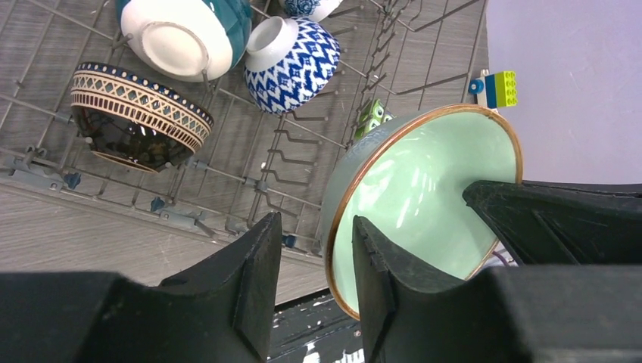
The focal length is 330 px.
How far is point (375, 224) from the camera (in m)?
0.194
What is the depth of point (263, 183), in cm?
39.2
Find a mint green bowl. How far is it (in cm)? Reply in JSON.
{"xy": [404, 173], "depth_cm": 19.2}
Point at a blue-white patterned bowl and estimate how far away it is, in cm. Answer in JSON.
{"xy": [293, 47], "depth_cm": 31.9}
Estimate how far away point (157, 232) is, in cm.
36.9
